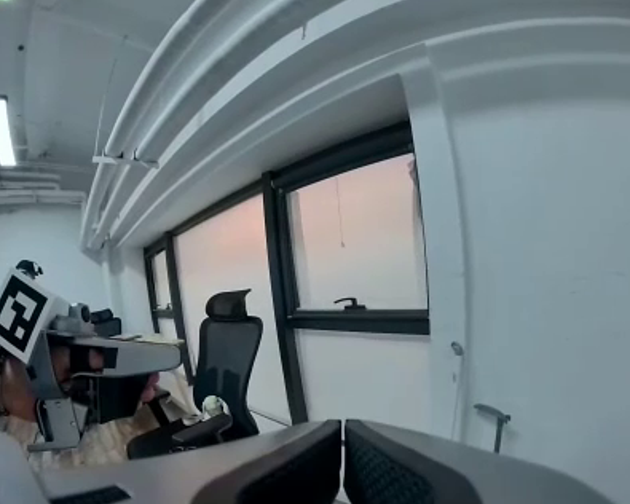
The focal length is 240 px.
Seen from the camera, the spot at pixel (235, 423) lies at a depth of 98.3 centimeters.
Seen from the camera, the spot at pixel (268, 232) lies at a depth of 145.5 centimeters.
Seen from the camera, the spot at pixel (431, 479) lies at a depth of 4.4 centimeters.
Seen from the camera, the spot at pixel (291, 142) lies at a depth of 118.3 centimeters.
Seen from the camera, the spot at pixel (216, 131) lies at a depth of 133.4 centimeters.
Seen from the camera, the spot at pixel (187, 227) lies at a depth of 225.4 centimeters.
